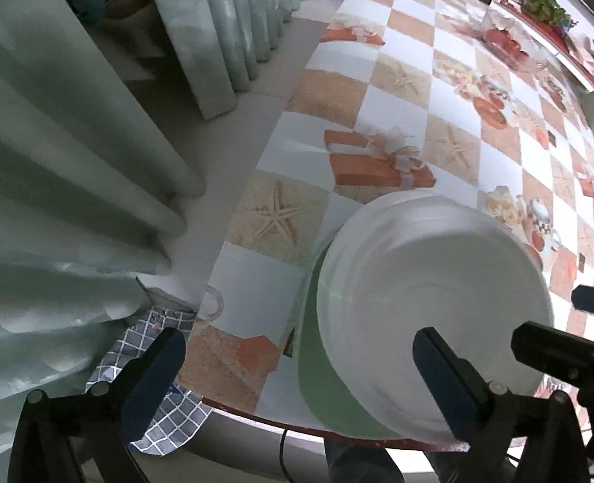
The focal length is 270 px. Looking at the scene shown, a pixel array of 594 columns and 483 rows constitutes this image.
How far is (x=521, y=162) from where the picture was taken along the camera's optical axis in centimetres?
22.6

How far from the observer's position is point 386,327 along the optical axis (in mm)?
160

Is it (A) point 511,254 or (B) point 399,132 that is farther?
(B) point 399,132

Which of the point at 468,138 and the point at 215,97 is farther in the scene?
the point at 215,97

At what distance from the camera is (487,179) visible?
22.0cm

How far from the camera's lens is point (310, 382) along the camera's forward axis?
14.5 cm

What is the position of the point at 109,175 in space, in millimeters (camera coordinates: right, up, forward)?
(-339, 123, 396)

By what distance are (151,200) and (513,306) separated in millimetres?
680

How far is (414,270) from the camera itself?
16.4 cm

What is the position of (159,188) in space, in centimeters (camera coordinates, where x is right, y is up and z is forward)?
(-38.5, 15.2, 68.6)

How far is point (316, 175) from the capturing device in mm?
212

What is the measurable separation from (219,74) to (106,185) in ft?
1.571

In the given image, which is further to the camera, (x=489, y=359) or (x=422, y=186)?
(x=422, y=186)

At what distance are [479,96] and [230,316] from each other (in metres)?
0.359

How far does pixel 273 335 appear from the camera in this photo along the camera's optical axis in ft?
0.627

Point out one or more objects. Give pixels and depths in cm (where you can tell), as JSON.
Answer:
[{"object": "green plate", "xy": [318, 389], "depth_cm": 14.3}, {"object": "checked cloth", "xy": [159, 415]}, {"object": "cable", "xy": [281, 458]}, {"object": "table", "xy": [349, 83], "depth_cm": 23.0}]

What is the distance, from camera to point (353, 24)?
248 millimetres

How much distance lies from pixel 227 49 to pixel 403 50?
603mm
